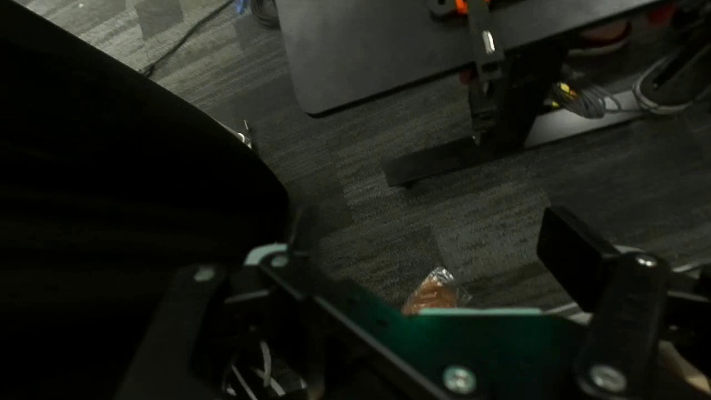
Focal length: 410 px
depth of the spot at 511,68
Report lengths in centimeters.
59.3
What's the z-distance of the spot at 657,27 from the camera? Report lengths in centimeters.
108.3
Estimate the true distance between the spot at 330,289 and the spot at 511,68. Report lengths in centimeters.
59.0
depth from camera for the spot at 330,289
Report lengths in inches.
3.7
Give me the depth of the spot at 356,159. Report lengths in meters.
1.267
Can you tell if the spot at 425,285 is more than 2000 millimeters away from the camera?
no
